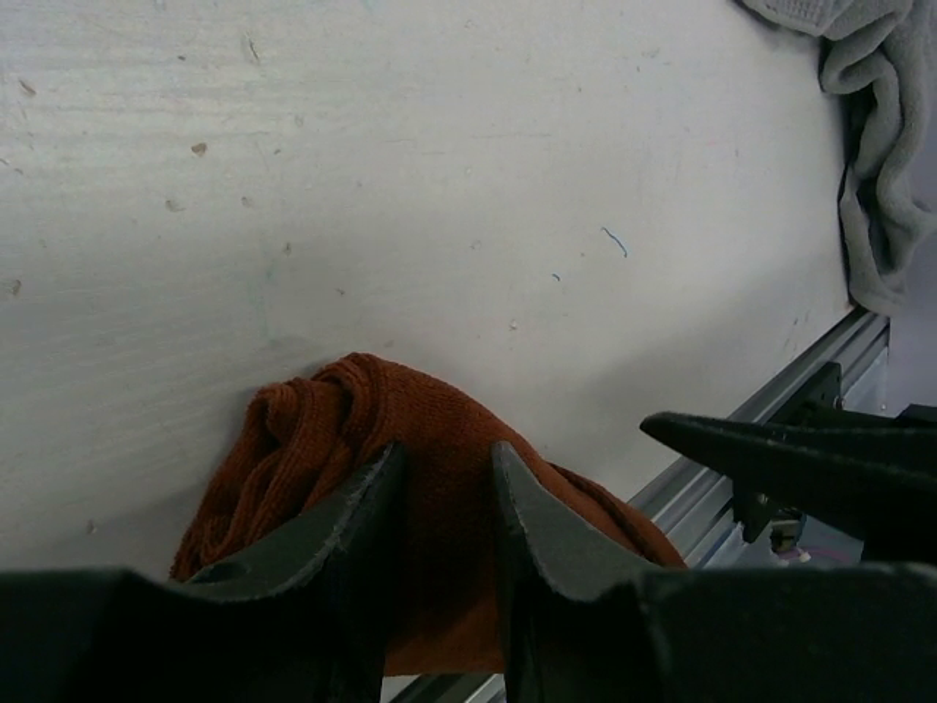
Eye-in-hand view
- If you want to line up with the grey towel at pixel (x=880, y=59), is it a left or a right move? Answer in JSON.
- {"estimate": "right"}
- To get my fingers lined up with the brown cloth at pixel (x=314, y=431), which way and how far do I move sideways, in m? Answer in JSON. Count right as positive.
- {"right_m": -0.031}
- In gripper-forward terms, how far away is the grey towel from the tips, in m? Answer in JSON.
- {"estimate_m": 0.336}
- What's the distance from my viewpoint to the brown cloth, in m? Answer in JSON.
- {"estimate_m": 0.135}
